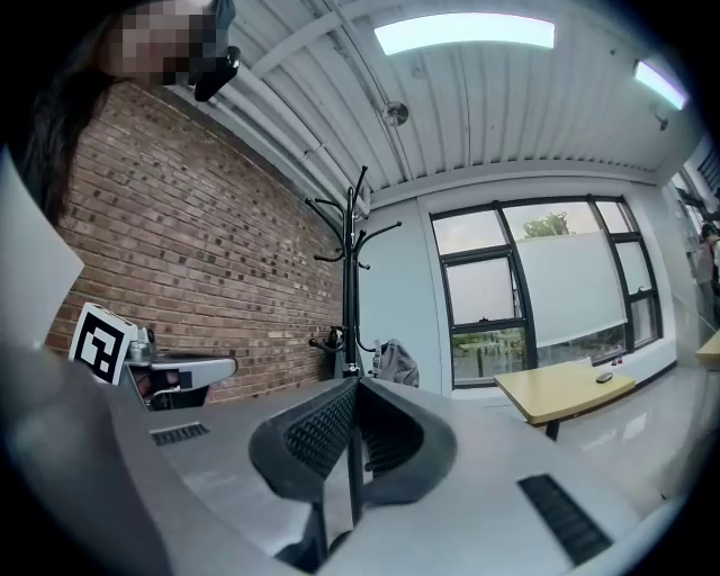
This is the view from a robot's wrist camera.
the point at (x=482, y=275) distance to camera ... 175 centimeters.
Euclidean the point at (x=485, y=333)–the point at (x=410, y=366) ... 178 centimeters.
the point at (x=232, y=241) distance to camera ... 91 centimeters.
the point at (x=263, y=291) or the point at (x=410, y=366) farther away ... The point at (x=263, y=291).
the point at (x=383, y=308) z-depth ... 188 centimeters.
d(the point at (x=383, y=308), the point at (x=232, y=241)) ... 153 centimeters.
the point at (x=485, y=333) depth (from camera) ... 167 centimeters.
